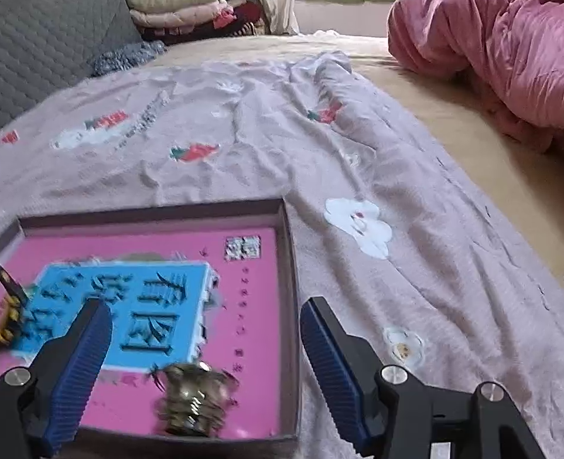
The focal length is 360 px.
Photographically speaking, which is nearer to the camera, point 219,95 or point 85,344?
point 85,344

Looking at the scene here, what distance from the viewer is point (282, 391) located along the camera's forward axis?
19.6 cm

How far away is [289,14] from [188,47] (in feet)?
3.557

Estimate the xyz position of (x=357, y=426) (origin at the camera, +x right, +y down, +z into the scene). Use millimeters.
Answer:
(19, 44, 72)

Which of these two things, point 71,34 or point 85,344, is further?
point 71,34

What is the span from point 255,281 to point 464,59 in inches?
28.55

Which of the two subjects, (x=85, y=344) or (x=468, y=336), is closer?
(x=85, y=344)

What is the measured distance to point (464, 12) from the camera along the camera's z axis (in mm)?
565

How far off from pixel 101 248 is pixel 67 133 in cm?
42.5

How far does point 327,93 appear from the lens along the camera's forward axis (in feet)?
2.066

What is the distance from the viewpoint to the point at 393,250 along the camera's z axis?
1.062ft

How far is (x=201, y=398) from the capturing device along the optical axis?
0.161 m

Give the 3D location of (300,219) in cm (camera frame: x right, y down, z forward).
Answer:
(1.9, -1.0, 35.4)

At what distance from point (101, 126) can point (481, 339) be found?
27.13 inches

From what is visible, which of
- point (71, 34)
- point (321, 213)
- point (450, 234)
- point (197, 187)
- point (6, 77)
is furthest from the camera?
point (71, 34)

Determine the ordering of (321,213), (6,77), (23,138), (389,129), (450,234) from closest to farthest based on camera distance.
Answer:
(450,234)
(321,213)
(389,129)
(23,138)
(6,77)

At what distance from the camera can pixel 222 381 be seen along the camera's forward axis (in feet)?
0.559

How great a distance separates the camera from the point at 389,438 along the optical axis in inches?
2.50

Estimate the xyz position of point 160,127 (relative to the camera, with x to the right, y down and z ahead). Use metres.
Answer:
(-0.204, -0.175, 0.574)

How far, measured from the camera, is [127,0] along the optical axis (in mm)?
1482

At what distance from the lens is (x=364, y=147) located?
46.8 centimetres

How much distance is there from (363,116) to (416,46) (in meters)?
0.473

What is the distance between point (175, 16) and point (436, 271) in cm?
182.5
